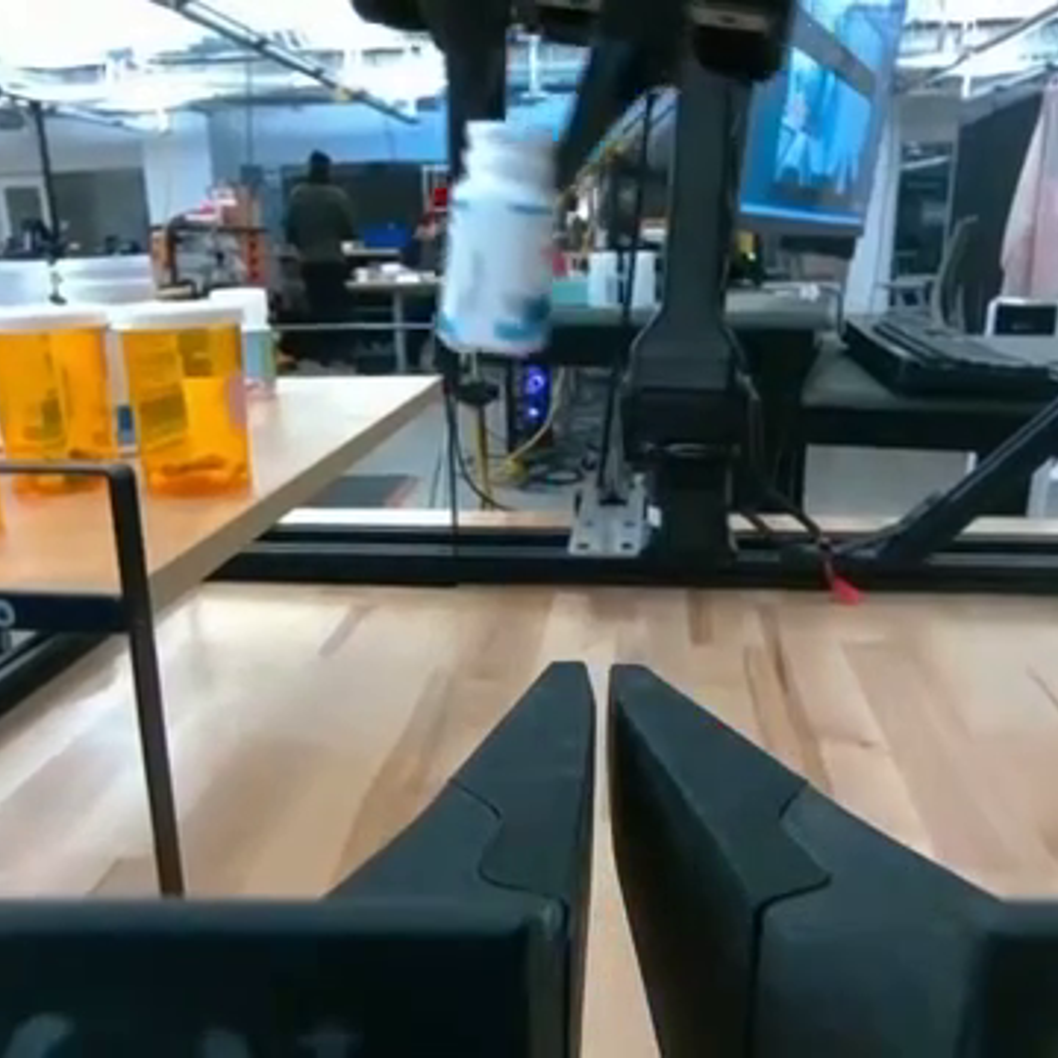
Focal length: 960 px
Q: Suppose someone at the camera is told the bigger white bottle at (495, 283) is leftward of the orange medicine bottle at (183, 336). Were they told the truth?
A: No
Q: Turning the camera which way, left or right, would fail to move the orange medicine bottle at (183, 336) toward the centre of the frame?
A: Right
